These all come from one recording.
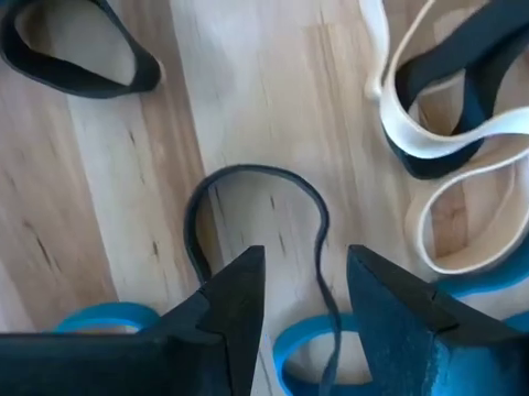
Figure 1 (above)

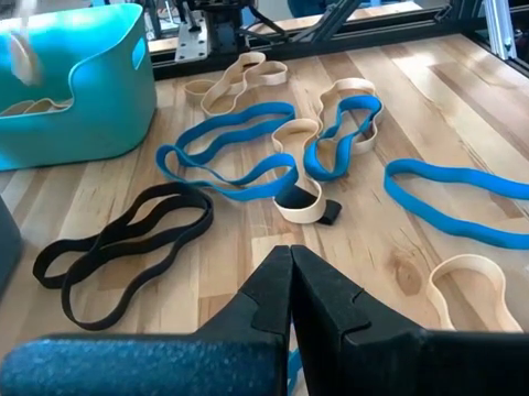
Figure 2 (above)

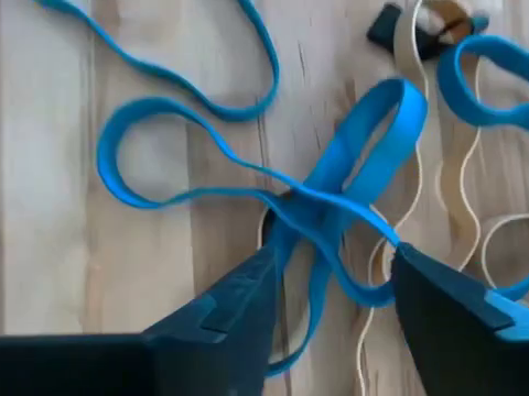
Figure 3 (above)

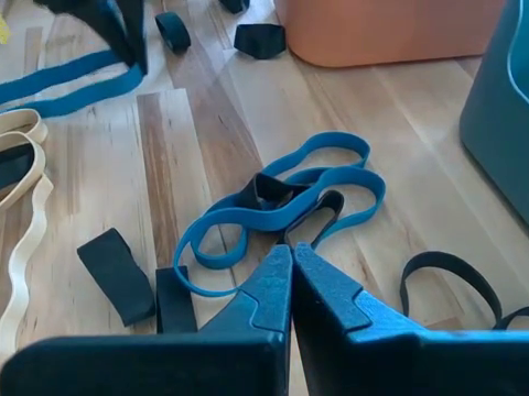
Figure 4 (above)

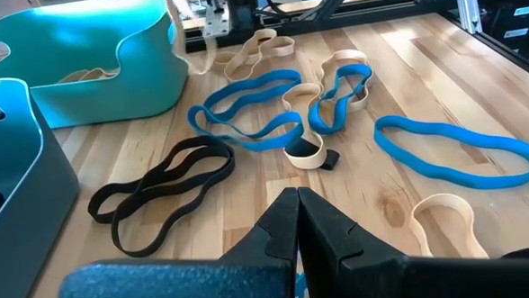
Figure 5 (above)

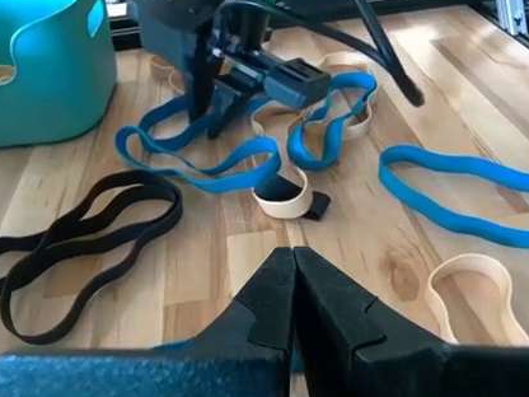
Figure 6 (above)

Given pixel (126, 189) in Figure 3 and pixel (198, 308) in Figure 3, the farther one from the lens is pixel (126, 189) in Figure 3.
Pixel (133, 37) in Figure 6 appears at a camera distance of 20.9 inches.
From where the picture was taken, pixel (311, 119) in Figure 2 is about 15.9 inches away.
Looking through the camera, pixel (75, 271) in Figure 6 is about 11.2 inches away.
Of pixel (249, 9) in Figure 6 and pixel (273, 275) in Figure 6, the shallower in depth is pixel (273, 275) in Figure 6.
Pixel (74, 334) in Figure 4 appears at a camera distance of 7.9 inches.
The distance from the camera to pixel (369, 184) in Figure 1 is 5.6 inches.
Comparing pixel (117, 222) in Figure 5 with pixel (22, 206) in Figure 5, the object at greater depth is pixel (117, 222) in Figure 5.
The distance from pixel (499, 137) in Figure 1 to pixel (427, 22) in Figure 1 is 1.9 inches.
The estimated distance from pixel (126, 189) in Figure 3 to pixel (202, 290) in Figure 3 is 2.4 inches.
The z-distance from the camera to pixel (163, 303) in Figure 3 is 7.0 inches.
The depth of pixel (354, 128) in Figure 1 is 5.5 inches.
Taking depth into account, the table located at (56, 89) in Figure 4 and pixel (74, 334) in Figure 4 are 8.9 inches apart.
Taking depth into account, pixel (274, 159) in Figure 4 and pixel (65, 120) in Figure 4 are 7.1 inches apart.
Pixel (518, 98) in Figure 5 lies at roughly 13.2 inches from the camera.
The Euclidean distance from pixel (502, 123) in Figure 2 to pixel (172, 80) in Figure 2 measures 17.2 inches.
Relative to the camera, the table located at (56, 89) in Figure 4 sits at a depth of 12.5 inches.
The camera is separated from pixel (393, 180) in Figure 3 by 6.6 inches.
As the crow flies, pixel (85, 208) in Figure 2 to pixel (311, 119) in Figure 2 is 10.1 inches.
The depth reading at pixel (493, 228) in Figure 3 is 6.3 inches.
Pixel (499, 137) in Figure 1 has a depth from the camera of 4.8 inches.
